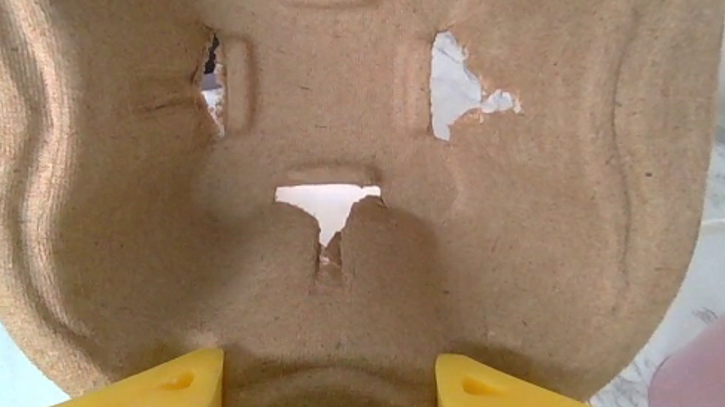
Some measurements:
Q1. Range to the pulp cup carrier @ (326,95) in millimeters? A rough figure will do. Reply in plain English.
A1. Approximately 117 mm.

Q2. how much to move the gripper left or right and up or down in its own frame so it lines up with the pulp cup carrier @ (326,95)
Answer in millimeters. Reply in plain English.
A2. Move 1 mm left and 33 mm up.

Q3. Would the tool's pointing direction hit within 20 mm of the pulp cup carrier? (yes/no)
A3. no

